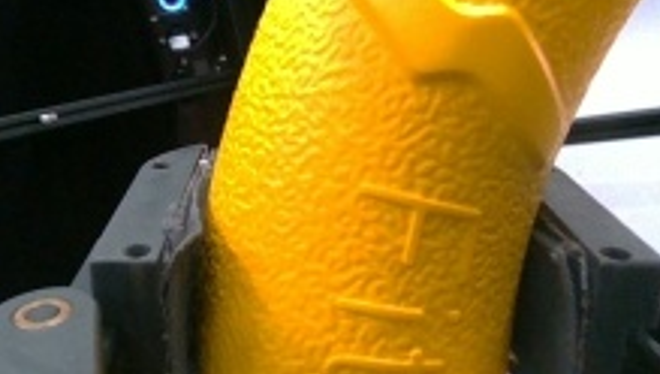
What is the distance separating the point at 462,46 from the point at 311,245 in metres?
0.03

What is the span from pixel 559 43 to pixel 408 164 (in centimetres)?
2.0

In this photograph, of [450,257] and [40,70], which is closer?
[450,257]

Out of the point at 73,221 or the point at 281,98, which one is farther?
the point at 73,221

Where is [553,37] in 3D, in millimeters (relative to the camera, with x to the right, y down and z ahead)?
(23, -16, 70)

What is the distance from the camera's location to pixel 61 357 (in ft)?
0.21

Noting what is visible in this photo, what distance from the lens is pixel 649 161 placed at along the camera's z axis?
5.179 ft

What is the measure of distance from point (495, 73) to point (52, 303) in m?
0.05

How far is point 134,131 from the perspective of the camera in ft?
4.64

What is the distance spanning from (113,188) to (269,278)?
1.39 m

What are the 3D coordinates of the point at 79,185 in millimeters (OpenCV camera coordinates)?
(-515, -3, 1317)

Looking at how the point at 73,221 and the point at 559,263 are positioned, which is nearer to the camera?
the point at 559,263

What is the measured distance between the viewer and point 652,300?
7.6cm

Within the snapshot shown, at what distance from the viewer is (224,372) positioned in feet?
0.27

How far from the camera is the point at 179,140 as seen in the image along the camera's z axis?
5.005 feet

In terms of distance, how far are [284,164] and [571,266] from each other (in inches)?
1.38

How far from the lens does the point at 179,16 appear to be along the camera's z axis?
144.3 cm

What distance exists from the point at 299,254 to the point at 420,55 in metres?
0.03

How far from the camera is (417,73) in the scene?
6.8cm

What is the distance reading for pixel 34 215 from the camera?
48.96 inches

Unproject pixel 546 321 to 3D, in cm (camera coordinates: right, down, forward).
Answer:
(2.6, 1.6, 8.2)
